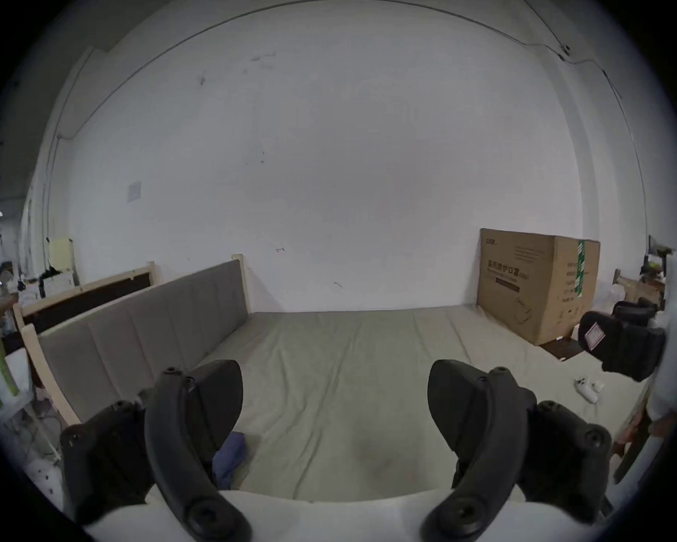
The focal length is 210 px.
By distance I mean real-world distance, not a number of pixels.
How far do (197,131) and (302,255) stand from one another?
3.884 ft

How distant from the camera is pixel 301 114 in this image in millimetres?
1012

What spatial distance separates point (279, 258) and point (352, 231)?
44.9 centimetres

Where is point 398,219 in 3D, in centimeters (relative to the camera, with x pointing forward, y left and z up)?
(113.3, -33.9, 29.1)

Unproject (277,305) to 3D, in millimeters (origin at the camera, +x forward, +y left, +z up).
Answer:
(1263, 381, -216)

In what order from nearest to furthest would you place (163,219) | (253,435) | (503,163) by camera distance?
1. (253,435)
2. (503,163)
3. (163,219)

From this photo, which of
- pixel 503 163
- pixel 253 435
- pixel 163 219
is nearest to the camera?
pixel 253 435

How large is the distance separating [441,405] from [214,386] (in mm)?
102

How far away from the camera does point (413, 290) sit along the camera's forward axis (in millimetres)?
1209

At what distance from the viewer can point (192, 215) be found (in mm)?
1158

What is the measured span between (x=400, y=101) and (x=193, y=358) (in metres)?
1.704

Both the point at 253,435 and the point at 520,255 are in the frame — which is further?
the point at 520,255

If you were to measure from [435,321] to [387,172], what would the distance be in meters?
0.857

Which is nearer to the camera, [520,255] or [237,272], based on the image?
[520,255]

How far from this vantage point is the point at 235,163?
108.7 centimetres

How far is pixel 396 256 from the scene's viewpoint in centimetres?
117.5

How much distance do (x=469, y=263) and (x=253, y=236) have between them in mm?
1343

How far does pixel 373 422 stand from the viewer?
0.458m

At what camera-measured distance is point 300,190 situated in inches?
44.04

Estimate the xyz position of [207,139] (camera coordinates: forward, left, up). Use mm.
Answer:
(1044, 876, 886)

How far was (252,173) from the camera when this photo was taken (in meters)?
1.101

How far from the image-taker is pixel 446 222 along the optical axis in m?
1.122

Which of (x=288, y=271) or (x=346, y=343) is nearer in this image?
(x=346, y=343)
